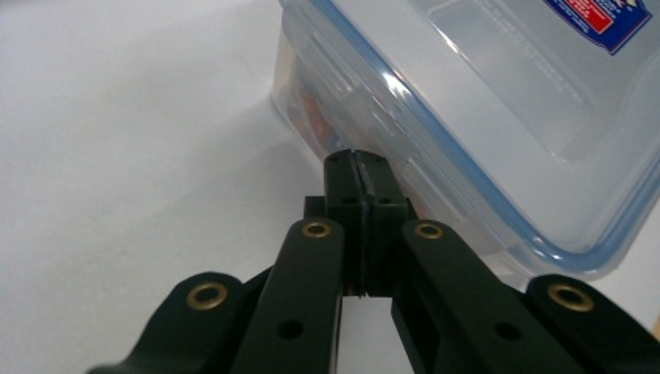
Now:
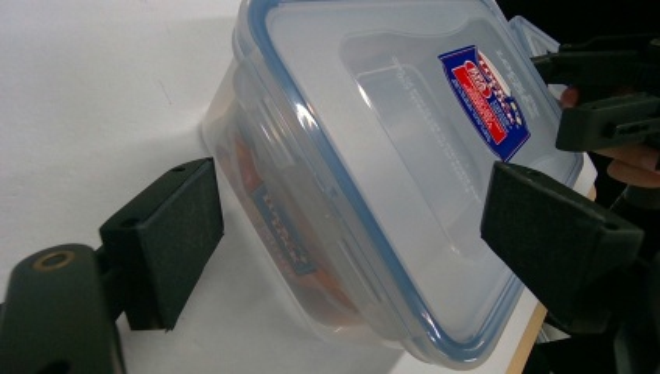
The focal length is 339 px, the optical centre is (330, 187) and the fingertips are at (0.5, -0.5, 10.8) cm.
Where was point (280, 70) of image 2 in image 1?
[326, 4]
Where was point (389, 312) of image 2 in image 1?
[479, 226]
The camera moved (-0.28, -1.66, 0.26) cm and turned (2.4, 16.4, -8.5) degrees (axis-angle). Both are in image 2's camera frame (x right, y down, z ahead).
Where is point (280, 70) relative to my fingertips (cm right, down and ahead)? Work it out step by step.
Same point in image 1: (326, 4)
Lens distortion: small
Corrected for the turn = (326, 4) rotated by (-2.4, -16.4, 8.5) degrees = (255, 10)
Parallax in y = 10 − 70 = -60 px
Pixels from centre = 10 − 187 = -177 px
Depth = (focal length × move down − pixels from centre × move ahead) / parallax = (339 × (-1.66) − (-177) × 0.26) / (-60) = (-562.74 − (-46.02)) / (-60) = -516.72 / (-60) = 8.6 cm
Right of the camera = (x − centre x) × depth / focal length = (280 − 330) × 8.6 / 339 = -1.3 cm
Down from the camera = (y − centre y) × depth / focal length = (70 − 187) × 8.6 / 339 = -3.0 cm
From the fingertips = (right, down, depth) − fingertips = (-1.3, -3.0, 8.6) − (0.5, -0.5, 10.8) = (-1.8, -2.5, -2.2) cm
If I closed now, would that point be between the fingertips? no
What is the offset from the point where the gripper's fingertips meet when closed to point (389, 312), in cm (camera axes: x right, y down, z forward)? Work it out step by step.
Same point in image 1: (479, 226)
Lens distortion: small
Corrected for the turn = (479, 226) rotated by (-2.4, -16.4, 8.5) degrees = (367, 250)
Parallax in y = 250 − 312 = -62 px
Pixels from centre = 250 − 187 = 63 px
Depth = (focal length × move down − pixels from centre × move ahead) / parallax = (339 × (-1.66) − 63 × 0.26) / (-62) = (-562.74 − 16.38) / (-62) = -579.12 / (-62) = 9.3 cm
Right of the camera = (x − centre x) × depth / focal length = (389 − 330) × 9.3 / 339 = 1.6 cm
Down from the camera = (y − centre y) × depth / focal length = (312 − 187) × 9.3 / 339 = 3.4 cm
From the fingertips = (right, down, depth) − fingertips = (1.6, 3.4, 9.3) − (0.5, -0.5, 10.8) = (1.1, 3.9, -1.5) cm
If I closed now, would that point be between the fingertips? no
